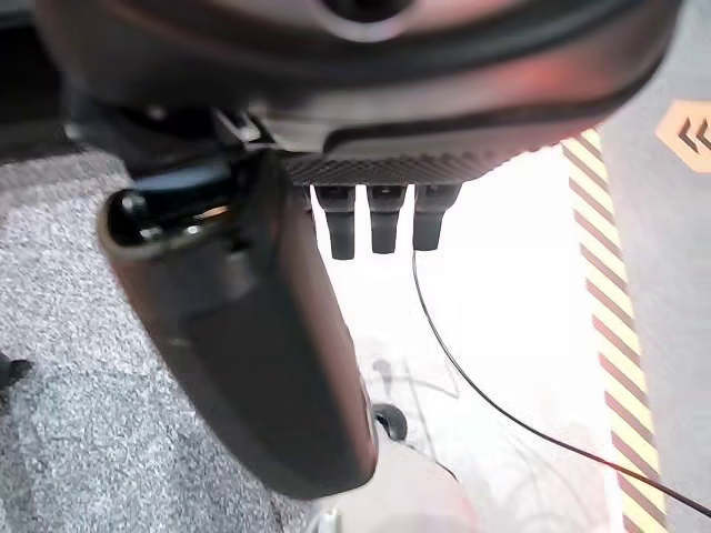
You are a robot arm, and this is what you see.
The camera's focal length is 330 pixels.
Input: Determine whether the spot at pixel (259, 335) or the spot at pixel (401, 373) is closer to the camera.
Output: spot at pixel (259, 335)
Input: How far from the camera would you say the spot at pixel (526, 151) is, in cm? Just the number.
Output: 6.3
Input: From this vantage point, how far off is the spot at pixel (326, 453), in cm? Just the number.
Output: 8.2
Input: Check the photo: how much farther is the spot at pixel (340, 191) than the spot at pixel (178, 23), in cm? Just the number.
Output: 8.2
